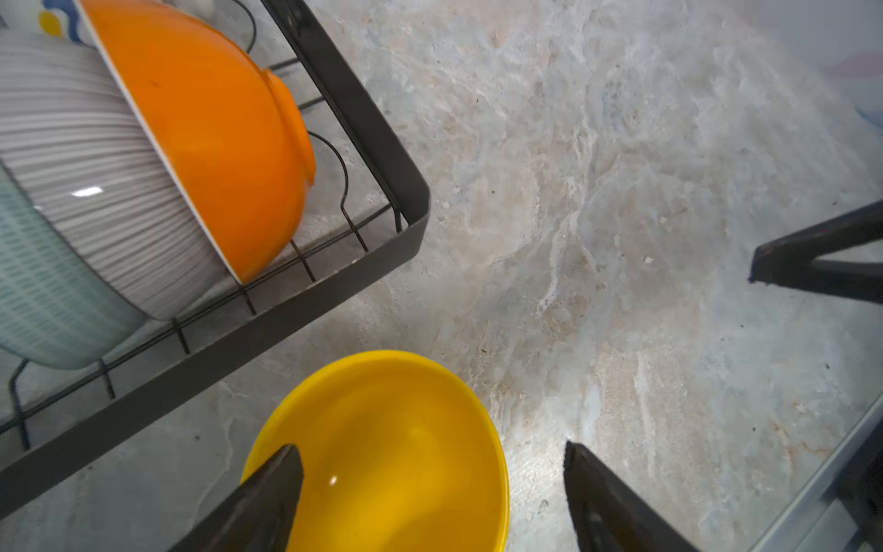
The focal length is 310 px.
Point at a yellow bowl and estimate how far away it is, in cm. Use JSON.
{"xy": [391, 430], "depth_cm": 17.0}
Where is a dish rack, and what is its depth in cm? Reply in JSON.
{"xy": [121, 420], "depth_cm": 12.2}
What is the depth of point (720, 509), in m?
0.201
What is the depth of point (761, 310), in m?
0.247
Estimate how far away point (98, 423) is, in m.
0.112
